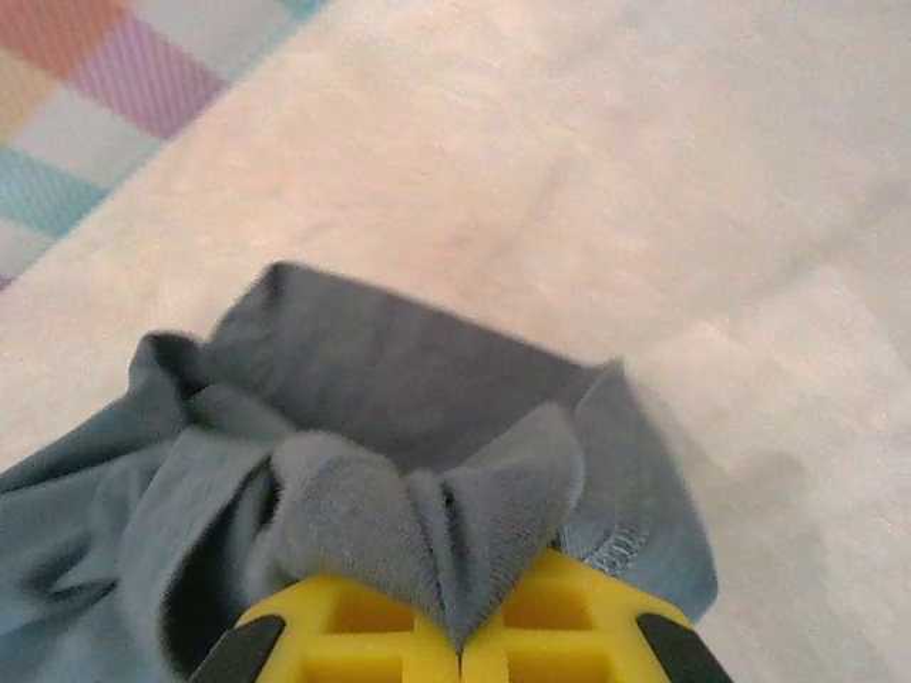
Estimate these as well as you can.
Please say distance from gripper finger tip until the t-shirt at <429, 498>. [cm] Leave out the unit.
1.7

